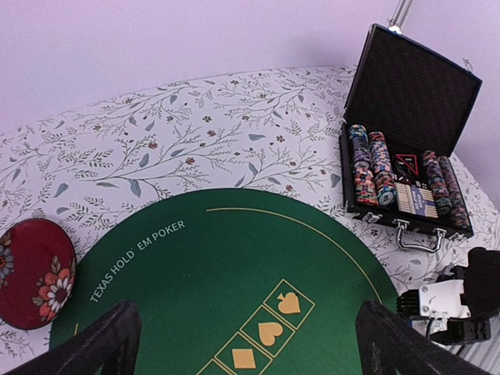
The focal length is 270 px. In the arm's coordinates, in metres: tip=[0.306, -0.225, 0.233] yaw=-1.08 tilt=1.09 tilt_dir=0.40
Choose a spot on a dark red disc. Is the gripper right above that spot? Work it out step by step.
Dark red disc: at (35, 273)
Spot straight below the gripper: (216, 342)
Offset right in the picture ~ -0.253 m
Offset up in the picture ~ 0.049 m
Picture right, in the arm's axes = (cos(yaw), sin(yaw)) = (cos(-1.08), sin(-1.08)) = (0.471, -0.882)
Picture up, in the arm's axes = (-sin(yaw), cos(yaw)) = (0.882, 0.471)
Move = offset right * picture right + offset up * picture up = -0.253 * (0.471, -0.882) + 0.049 * (0.882, 0.471) = (-0.076, 0.246) m
Target = tip + move = (0.306, -0.225) + (-0.076, 0.246) = (0.230, 0.021) m
Distance to move = sqrt((-0.076)**2 + 0.246**2) = 0.257 m
Lined up (within 0.02 m)? 0.257 >= 0.02, so no
